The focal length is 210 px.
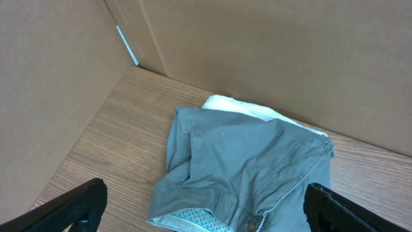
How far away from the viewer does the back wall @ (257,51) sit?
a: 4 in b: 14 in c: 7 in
b
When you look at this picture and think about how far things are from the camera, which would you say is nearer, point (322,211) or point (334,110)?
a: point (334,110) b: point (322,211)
b
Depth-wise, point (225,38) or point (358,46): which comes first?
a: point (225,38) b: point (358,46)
b
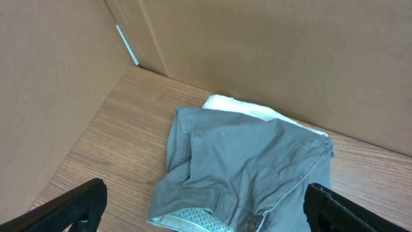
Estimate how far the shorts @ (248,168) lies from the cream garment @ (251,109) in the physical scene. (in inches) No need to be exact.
5 in.
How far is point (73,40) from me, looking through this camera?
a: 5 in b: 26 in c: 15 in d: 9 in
c
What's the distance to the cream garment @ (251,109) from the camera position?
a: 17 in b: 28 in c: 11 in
a
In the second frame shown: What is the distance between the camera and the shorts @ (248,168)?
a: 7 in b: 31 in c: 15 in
c
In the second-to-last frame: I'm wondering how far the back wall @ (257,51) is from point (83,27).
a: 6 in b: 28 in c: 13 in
c
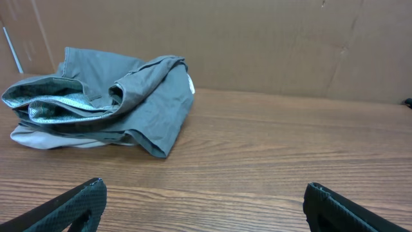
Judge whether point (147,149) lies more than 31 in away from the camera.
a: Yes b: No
b
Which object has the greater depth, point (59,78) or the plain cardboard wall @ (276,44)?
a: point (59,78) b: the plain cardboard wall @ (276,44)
b
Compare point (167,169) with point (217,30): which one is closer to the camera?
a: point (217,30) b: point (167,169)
b
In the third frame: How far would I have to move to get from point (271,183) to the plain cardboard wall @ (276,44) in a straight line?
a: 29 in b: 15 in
b
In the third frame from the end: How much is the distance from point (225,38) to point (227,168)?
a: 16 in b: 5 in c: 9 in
c
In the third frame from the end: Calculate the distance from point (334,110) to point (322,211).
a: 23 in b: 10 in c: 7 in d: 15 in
d
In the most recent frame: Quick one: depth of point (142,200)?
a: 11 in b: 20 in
a
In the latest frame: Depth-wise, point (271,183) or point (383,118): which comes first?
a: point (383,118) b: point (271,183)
b
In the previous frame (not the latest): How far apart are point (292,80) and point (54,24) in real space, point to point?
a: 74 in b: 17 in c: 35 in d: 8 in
b
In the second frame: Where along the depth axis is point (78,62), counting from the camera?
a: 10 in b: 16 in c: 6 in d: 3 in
b
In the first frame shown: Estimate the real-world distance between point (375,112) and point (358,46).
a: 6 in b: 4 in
a
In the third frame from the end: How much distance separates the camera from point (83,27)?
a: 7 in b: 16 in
b
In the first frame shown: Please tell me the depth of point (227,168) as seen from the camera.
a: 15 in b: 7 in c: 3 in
a
